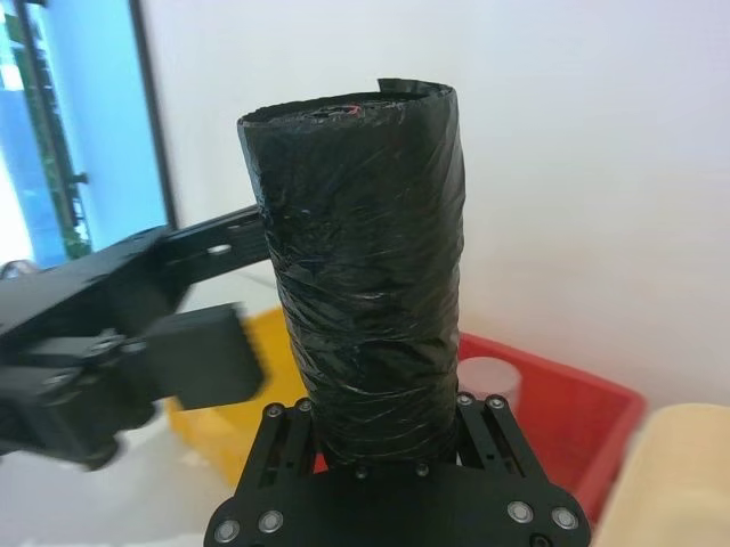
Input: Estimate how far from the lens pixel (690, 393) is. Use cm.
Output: 36.0 centimeters.
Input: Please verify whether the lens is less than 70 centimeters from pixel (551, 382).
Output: Yes.
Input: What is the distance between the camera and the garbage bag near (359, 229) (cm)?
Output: 8.7 centimeters.
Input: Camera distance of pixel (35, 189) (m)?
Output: 1.858 meters.
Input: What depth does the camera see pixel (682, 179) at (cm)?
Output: 31.8 centimeters.
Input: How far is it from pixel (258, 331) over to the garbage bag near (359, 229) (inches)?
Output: 16.4 inches.
